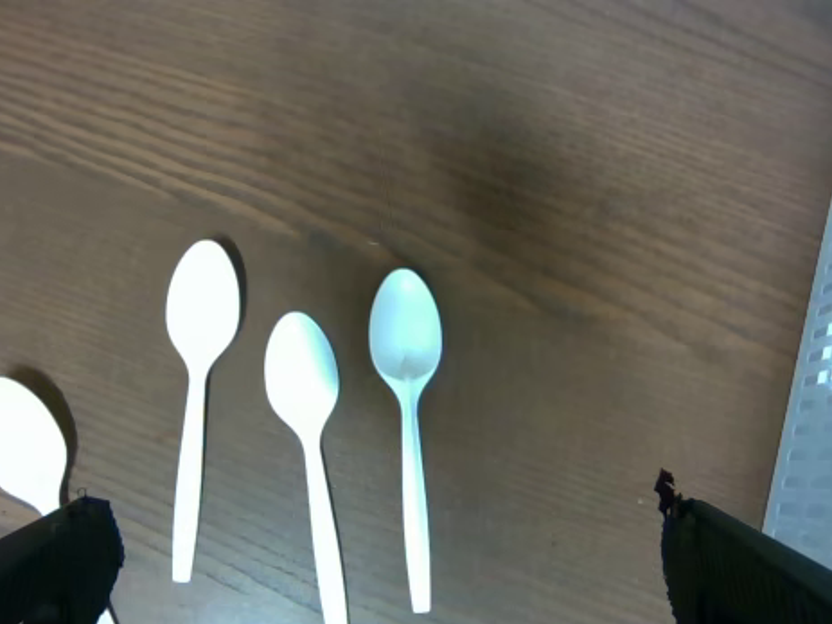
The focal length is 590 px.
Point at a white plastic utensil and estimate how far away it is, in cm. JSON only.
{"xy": [205, 285], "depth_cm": 30.4}
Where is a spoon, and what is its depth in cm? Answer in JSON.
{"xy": [405, 333], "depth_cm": 30.0}
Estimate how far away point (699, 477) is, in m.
0.301
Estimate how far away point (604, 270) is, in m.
0.325
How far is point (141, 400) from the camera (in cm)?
29.7
